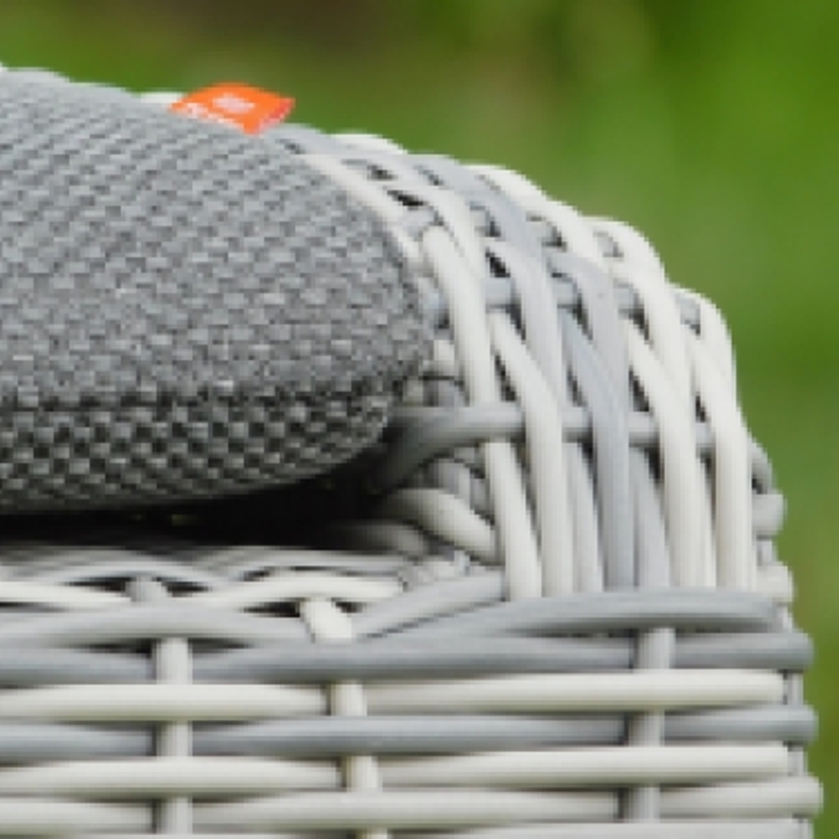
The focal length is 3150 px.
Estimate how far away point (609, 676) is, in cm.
42.4
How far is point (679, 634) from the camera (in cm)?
43.5
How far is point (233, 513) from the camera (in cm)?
46.8
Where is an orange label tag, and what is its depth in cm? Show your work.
Location: (236, 106)
Edge pixels: (171, 106), (289, 110)
Apparent size = sqrt((289 - 171)^2 + (110 - 106)^2) = 118 px
True size: about 2.0 cm
Distance from the camera = focal length * true size / apparent size = 3150 * 2.0 / 118 = 53.4 cm
